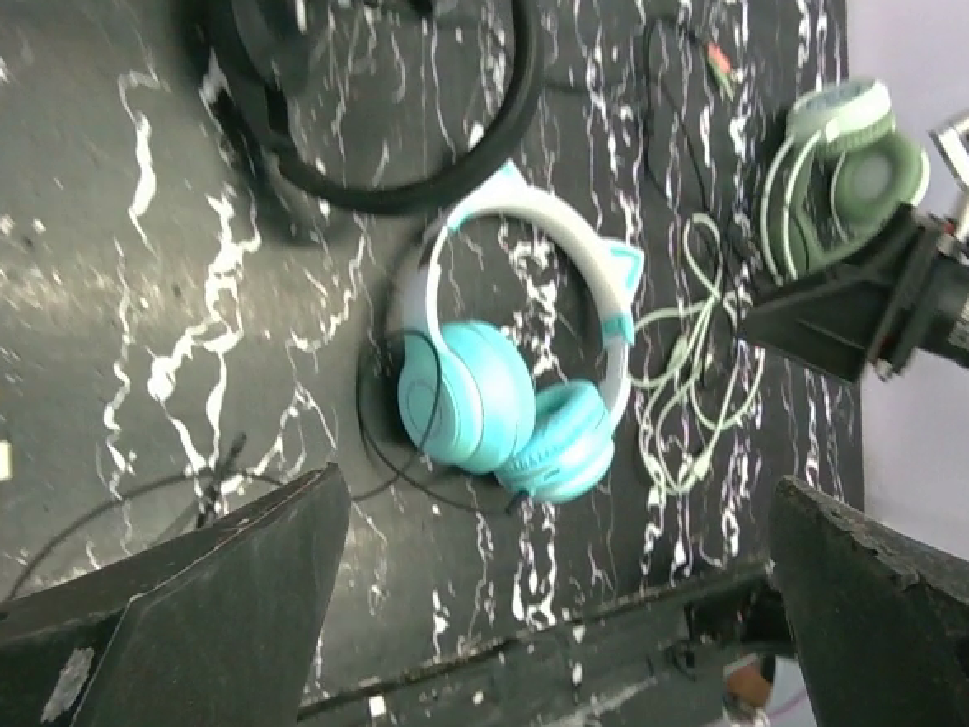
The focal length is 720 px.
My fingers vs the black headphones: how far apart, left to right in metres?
0.146 to the left
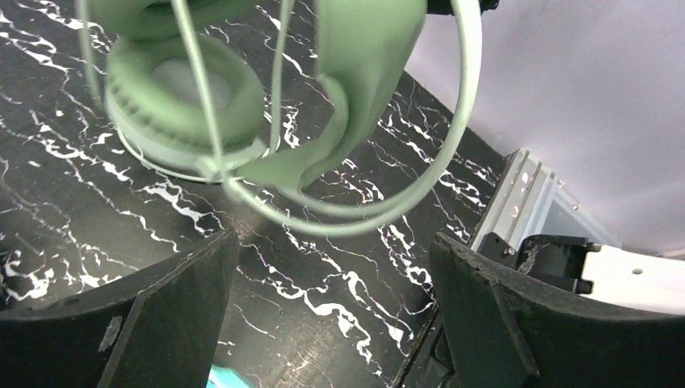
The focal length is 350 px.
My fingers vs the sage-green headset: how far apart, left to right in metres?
0.085 to the left
